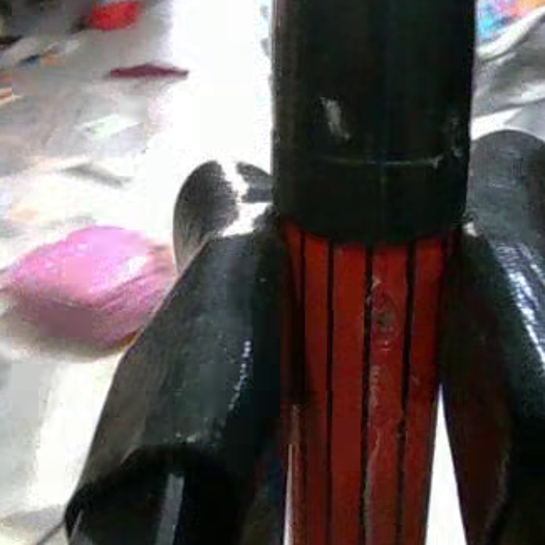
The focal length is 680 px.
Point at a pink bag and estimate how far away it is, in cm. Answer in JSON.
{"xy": [93, 285], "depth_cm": 116.3}
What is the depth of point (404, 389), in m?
0.084
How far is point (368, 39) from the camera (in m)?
0.068
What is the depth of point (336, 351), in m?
0.083
